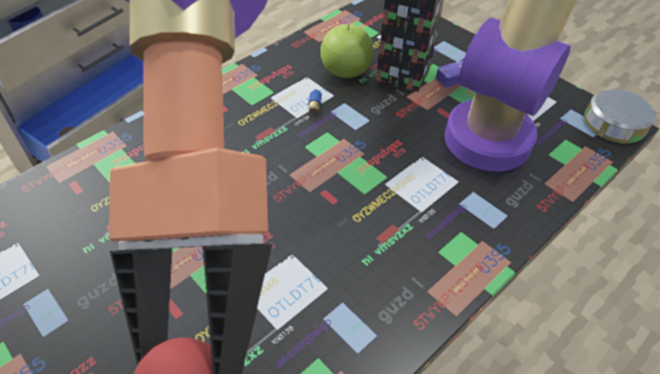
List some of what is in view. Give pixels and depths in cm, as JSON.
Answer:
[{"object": "plug", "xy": [315, 101], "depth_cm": 80.7}, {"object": "can", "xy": [619, 116], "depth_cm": 77.2}, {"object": "box", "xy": [412, 12], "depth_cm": 75.7}]

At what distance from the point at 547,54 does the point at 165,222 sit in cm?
49.5

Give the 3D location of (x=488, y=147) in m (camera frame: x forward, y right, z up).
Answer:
(0.726, 0.210, 0.053)

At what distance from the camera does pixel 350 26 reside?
0.833 meters

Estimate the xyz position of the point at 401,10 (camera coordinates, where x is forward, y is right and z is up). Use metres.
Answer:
(0.761, 0.101, 0.249)

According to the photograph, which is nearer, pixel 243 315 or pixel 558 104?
pixel 243 315

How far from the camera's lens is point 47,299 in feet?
1.961

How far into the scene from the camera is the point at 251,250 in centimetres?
31.2

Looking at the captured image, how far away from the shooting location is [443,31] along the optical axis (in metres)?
0.962

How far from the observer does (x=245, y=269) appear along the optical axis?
1.016 feet

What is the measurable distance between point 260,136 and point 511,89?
13.60 inches

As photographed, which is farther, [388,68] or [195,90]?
[388,68]

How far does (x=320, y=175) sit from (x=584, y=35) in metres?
1.918

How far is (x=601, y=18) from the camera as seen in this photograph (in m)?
2.312

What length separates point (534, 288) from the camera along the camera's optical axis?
57.38 inches

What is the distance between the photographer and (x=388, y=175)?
736 millimetres

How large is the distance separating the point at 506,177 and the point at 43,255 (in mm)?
605
